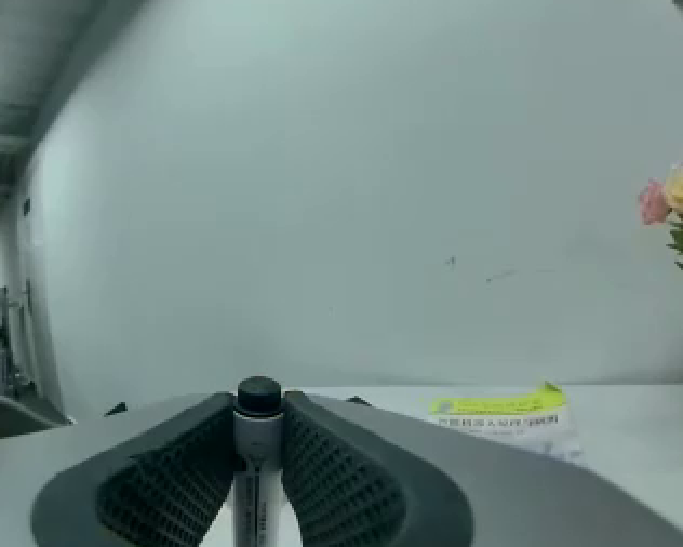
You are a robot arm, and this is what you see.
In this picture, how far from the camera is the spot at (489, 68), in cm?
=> about 49.9 centimetres
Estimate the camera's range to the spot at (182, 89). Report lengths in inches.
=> about 34.0 inches
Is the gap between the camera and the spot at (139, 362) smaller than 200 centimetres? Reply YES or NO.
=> YES
